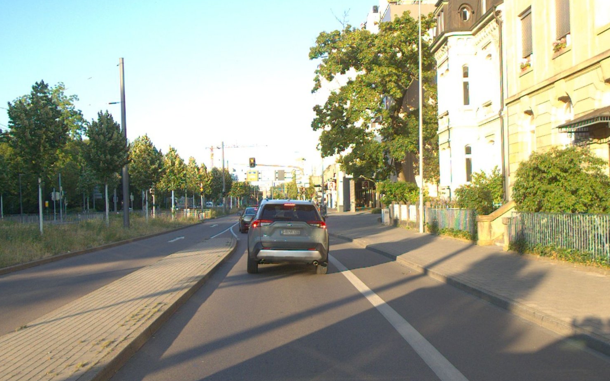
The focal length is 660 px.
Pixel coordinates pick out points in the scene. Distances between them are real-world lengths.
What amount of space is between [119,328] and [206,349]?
1.35 metres

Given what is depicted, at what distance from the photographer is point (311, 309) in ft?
32.9

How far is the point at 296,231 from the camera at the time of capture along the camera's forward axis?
14151 millimetres

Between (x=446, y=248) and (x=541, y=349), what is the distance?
540 inches

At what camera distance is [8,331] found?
8729 millimetres

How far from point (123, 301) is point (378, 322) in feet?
13.0

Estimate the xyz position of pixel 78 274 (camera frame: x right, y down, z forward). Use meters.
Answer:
(-5.51, 1.94, 16.09)

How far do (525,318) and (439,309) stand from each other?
4.13 feet

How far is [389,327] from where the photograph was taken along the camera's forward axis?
8560mm

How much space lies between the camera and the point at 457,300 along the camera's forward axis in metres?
11.2

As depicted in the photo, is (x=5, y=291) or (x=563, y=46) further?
(x=563, y=46)

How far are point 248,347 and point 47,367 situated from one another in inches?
85.3

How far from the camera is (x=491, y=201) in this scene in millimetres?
24855

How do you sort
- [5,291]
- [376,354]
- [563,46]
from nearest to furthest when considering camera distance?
[376,354], [5,291], [563,46]

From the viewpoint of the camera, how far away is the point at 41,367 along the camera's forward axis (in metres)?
6.07

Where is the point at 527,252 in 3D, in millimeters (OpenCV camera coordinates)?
(5718, 1503, 17085)

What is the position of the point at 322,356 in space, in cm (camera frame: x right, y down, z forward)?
(18, 166, 697)

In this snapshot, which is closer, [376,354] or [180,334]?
[376,354]

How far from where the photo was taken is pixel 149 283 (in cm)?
1264

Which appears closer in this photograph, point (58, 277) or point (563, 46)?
point (58, 277)

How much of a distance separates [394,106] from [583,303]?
121 ft

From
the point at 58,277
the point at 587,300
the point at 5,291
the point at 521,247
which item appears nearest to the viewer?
the point at 587,300

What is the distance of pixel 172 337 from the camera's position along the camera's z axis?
25.7ft
